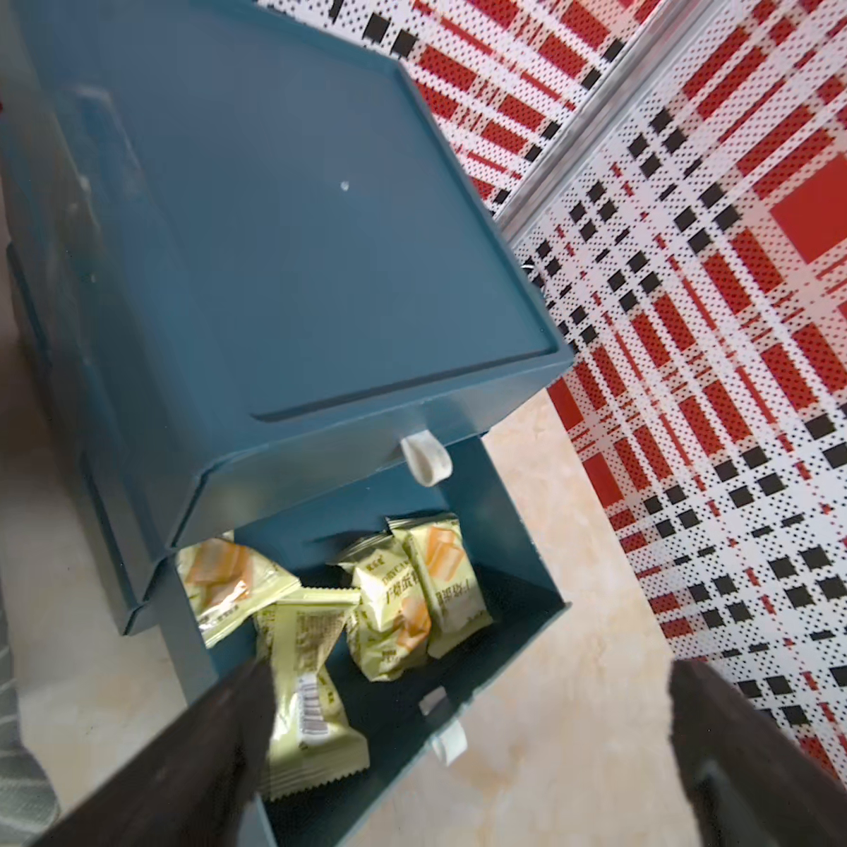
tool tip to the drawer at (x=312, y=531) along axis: 15.7 centimetres
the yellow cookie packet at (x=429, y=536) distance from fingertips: 21.2 centimetres
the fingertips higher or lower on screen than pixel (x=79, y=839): higher
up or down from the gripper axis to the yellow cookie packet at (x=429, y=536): down
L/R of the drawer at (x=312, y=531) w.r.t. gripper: left
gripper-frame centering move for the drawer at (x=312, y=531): left by 9.0 centimetres and down by 9.2 centimetres
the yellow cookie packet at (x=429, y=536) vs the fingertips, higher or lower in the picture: higher
